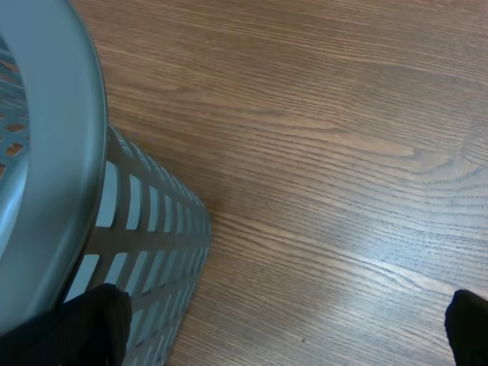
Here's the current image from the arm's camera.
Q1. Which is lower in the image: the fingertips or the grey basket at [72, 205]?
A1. The fingertips.

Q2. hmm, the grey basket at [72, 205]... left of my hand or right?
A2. Left.

